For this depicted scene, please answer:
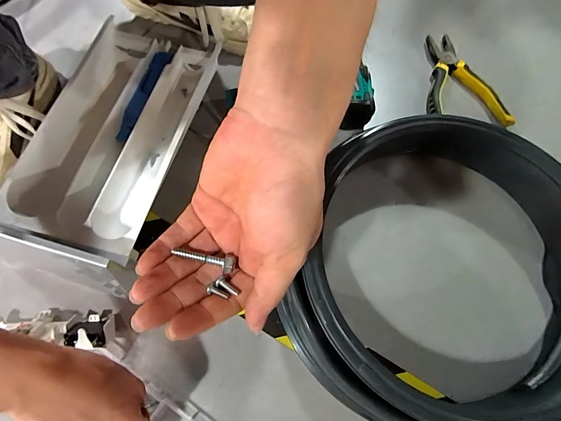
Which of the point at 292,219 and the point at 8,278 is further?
the point at 8,278

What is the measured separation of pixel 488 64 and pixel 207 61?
466 mm

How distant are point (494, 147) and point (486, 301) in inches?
7.46

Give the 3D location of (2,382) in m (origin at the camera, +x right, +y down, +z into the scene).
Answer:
(-0.191, 0.119, 0.236)

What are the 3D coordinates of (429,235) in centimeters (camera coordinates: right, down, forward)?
(20.0, 3.3, 44.2)

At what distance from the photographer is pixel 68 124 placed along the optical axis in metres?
0.41

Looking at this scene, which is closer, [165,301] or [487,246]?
[165,301]

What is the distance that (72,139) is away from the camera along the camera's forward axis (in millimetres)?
426

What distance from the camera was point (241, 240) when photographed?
0.21 meters

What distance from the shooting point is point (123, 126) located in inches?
16.40

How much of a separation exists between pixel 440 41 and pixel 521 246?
13.68 inches

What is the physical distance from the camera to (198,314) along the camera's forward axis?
0.642 ft

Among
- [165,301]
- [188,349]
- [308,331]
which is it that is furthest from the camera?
[188,349]

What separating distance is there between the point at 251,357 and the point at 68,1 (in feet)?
2.17

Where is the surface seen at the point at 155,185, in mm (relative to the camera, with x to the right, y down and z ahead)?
(-149, -30, 407)

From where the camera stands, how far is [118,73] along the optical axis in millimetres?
465

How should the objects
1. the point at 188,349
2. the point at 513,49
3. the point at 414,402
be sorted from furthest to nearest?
the point at 513,49 → the point at 188,349 → the point at 414,402

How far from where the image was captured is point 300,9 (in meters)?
0.16

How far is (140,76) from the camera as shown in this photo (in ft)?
1.41

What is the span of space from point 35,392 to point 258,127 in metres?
0.25

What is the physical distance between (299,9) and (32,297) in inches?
17.01

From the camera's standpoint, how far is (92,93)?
437 millimetres
